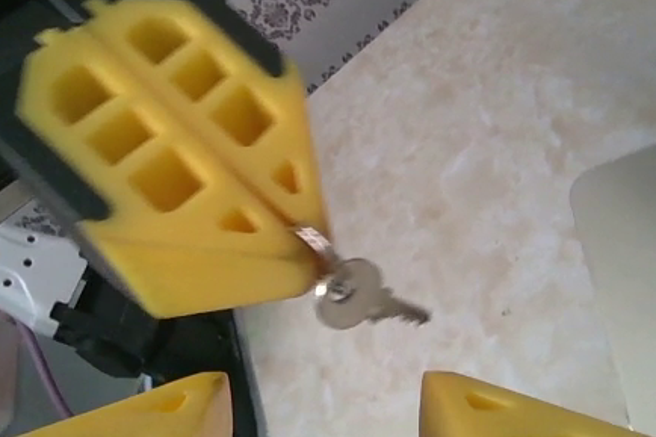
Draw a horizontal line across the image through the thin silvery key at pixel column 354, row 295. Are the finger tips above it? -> no
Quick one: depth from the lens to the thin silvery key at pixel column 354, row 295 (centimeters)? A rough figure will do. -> approx. 11cm
